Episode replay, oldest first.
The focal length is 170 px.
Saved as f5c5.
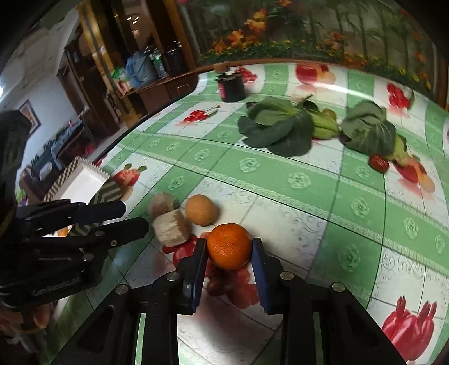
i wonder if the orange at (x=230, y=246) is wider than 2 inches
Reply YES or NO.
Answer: NO.
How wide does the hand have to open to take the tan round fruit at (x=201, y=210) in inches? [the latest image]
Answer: 1.1
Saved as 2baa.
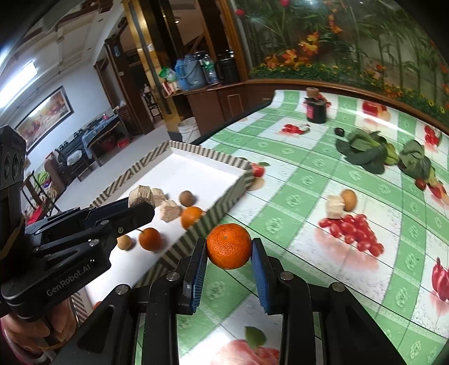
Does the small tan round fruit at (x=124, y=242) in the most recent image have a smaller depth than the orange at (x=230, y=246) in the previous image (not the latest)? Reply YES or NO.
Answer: NO.
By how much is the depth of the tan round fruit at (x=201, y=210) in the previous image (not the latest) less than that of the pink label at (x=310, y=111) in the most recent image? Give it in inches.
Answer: 8.9
